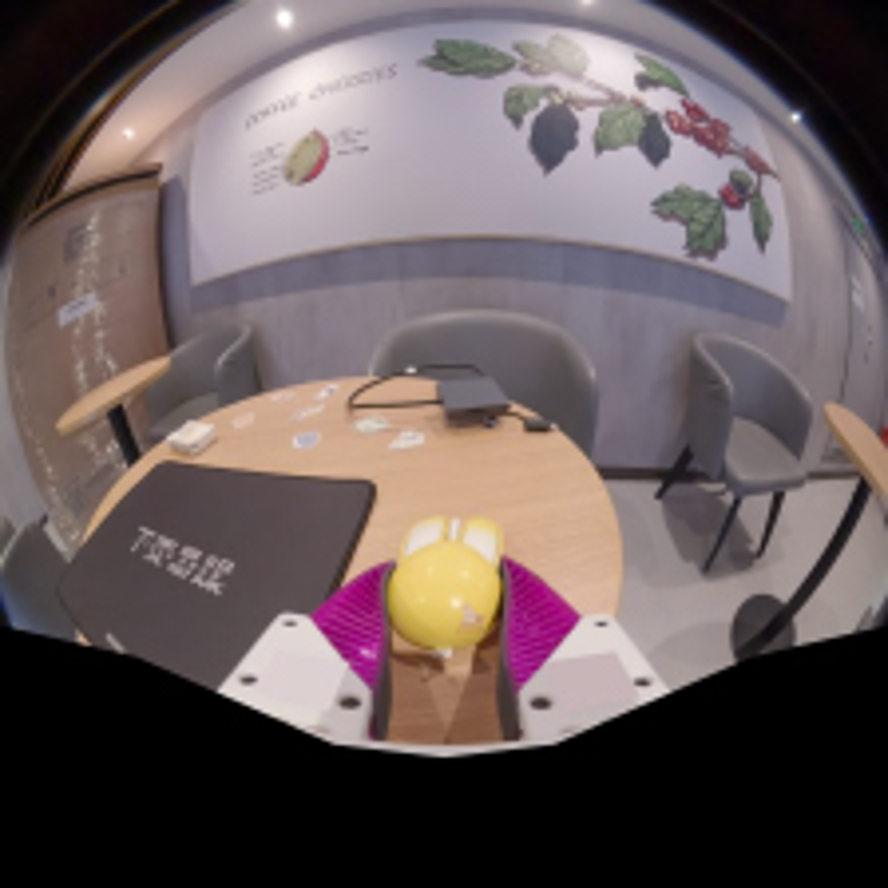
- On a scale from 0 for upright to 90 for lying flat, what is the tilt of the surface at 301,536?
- 89 degrees
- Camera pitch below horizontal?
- 31 degrees
